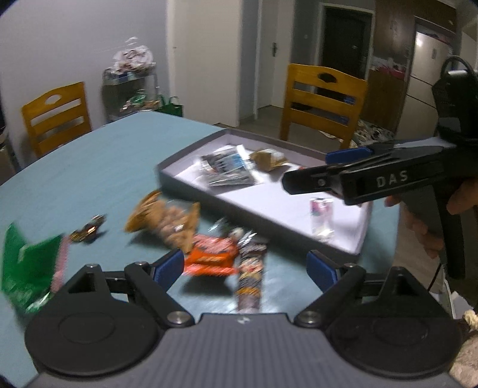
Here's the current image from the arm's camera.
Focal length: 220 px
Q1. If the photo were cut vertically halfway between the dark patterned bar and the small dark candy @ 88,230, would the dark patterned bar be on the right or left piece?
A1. Right

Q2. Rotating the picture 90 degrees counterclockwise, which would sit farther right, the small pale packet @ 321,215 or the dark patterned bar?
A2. The dark patterned bar

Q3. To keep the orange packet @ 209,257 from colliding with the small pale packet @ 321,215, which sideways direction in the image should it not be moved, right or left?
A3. Right

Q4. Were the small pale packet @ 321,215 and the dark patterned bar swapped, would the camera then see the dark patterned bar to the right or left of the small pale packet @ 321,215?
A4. Right

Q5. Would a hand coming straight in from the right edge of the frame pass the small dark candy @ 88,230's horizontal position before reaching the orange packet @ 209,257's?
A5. No

